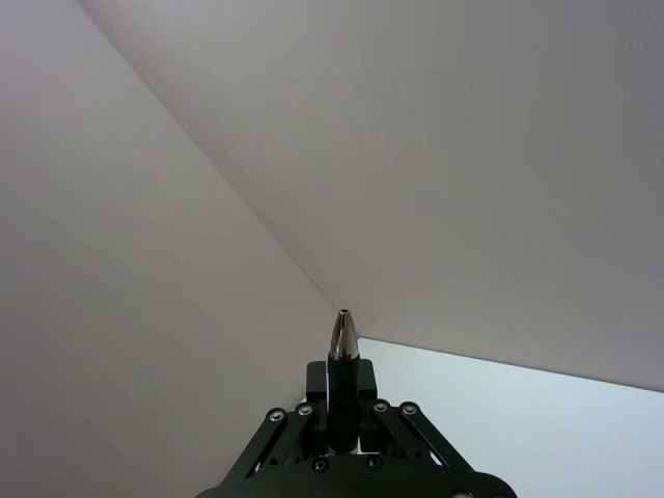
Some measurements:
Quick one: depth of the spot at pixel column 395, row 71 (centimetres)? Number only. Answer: 31.7
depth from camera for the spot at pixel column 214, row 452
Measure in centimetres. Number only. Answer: 73.2
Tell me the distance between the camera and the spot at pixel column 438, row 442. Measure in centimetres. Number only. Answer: 12.8
